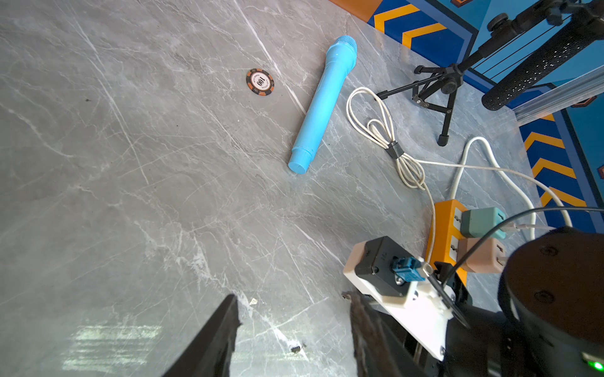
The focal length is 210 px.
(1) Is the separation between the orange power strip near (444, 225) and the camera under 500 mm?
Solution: Yes
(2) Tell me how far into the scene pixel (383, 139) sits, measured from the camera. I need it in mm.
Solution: It's about 357 mm away.
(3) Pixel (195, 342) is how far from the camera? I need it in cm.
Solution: Depth: 7 cm.
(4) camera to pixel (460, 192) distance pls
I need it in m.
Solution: Estimated at 0.42 m.
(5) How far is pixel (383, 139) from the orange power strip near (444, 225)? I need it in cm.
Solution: It comes to 16 cm.
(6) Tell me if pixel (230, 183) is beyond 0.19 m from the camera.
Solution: Yes
